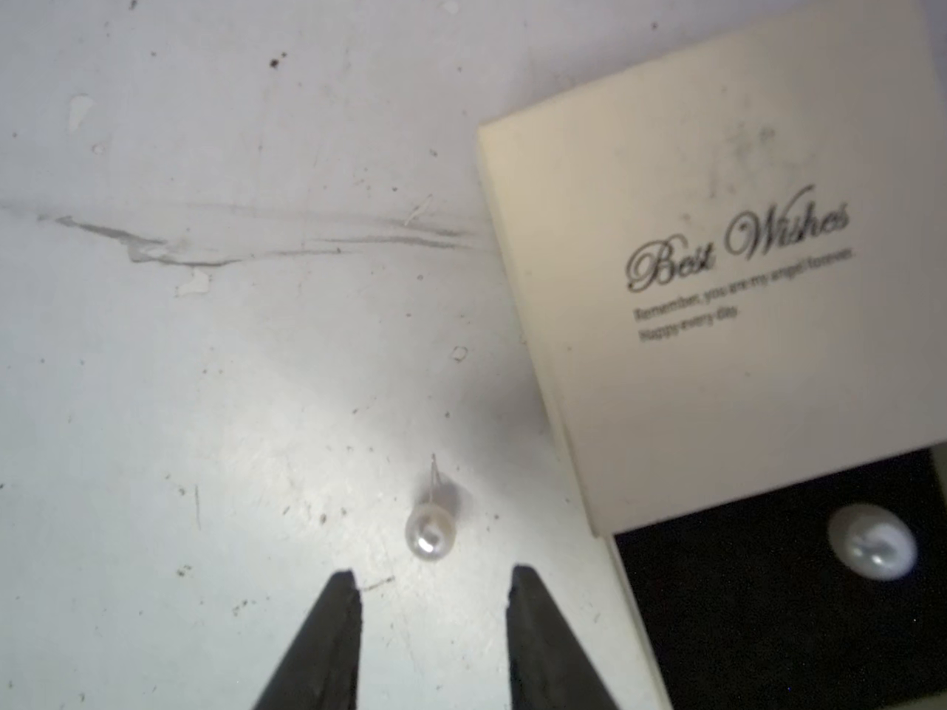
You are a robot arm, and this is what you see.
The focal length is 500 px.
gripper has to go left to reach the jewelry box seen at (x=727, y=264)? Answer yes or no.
no
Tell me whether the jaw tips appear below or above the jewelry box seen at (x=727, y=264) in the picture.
below
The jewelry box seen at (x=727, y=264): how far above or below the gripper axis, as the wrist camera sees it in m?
0.05 up
